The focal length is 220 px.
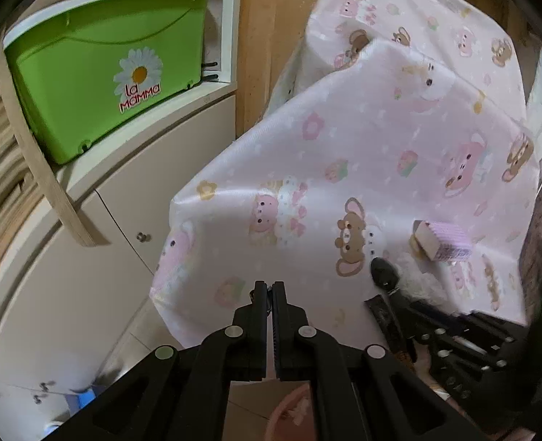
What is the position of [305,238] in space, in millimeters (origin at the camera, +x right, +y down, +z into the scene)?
(35, 19, 225)

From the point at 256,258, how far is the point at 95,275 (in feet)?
1.12

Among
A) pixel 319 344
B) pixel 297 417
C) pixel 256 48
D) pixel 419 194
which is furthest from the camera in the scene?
pixel 256 48

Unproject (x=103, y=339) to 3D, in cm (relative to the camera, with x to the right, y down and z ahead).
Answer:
(-40.8, 28.4, 36.7)

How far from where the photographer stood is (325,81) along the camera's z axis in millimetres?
156

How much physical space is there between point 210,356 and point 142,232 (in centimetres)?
43.5

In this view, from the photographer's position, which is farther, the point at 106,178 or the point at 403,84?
the point at 106,178

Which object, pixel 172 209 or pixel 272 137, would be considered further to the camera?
pixel 172 209

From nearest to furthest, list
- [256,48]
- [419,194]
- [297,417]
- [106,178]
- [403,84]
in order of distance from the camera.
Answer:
[403,84] < [419,194] < [106,178] < [297,417] < [256,48]

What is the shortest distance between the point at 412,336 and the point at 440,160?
18.3 cm

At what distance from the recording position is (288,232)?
8.97 inches

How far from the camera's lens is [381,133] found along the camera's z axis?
0.19 m

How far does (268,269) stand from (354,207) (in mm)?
129

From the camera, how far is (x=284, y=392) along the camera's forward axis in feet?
1.44

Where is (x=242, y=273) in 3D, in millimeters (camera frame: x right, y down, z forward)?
(-26, 47, 194)

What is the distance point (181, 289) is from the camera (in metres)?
0.18

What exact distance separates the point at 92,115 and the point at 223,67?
34.5 centimetres

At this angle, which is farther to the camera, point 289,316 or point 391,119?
point 391,119

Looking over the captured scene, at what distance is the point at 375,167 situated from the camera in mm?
217

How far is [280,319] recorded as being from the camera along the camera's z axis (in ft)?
0.27

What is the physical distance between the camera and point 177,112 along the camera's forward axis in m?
0.37

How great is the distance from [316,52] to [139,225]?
0.43m

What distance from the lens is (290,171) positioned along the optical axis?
23.0 cm
